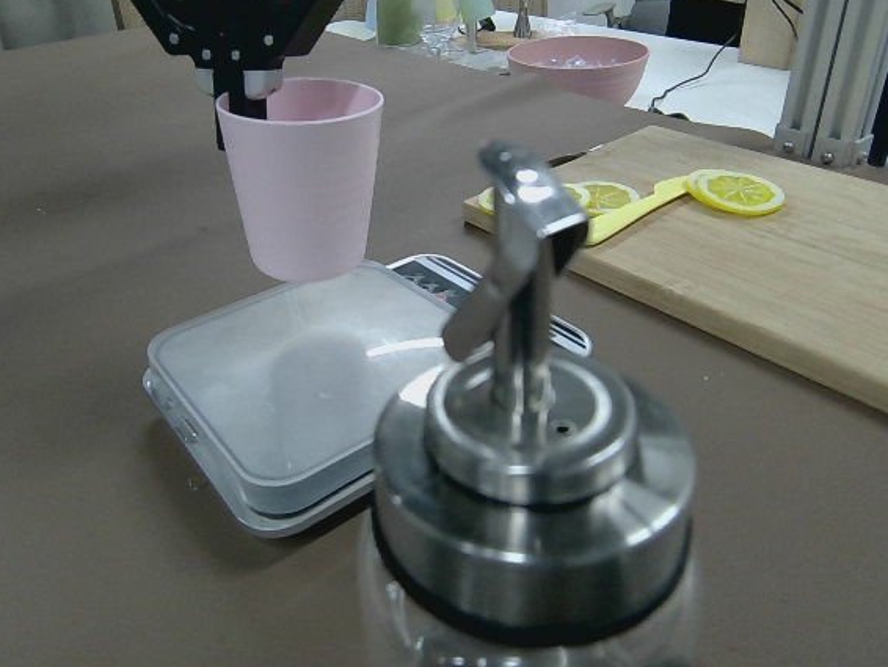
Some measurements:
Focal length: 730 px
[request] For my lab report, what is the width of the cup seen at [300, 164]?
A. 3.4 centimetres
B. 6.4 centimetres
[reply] B
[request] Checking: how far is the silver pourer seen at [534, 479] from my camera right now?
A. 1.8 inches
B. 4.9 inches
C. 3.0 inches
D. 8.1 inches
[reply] B
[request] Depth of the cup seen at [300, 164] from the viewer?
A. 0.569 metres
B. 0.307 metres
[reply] B
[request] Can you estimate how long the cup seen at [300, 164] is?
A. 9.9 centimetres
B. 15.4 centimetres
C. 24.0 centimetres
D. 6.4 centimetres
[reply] A
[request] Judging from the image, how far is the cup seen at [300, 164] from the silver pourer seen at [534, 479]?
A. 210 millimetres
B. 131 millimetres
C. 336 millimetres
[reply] A
